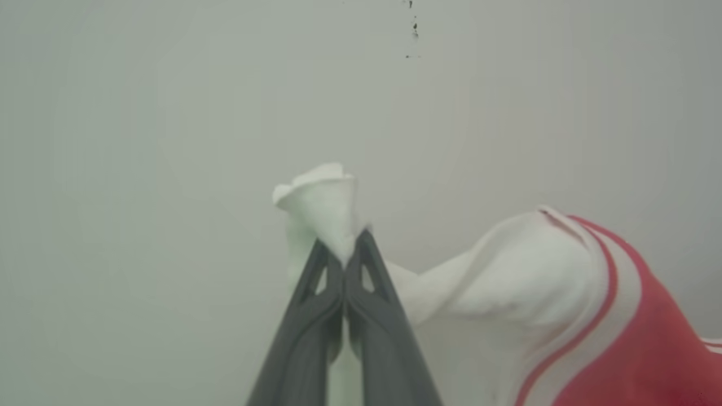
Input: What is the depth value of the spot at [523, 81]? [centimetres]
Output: I'd estimate 31.2 centimetres.
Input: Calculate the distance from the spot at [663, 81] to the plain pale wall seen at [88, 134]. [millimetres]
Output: I get 448 millimetres.
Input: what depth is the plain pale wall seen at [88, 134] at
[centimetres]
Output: Approximately 28.0 centimetres.
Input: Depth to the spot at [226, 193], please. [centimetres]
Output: 29.2 centimetres or so.
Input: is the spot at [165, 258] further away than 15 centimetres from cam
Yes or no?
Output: Yes
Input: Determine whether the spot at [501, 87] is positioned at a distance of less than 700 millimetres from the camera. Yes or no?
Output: Yes
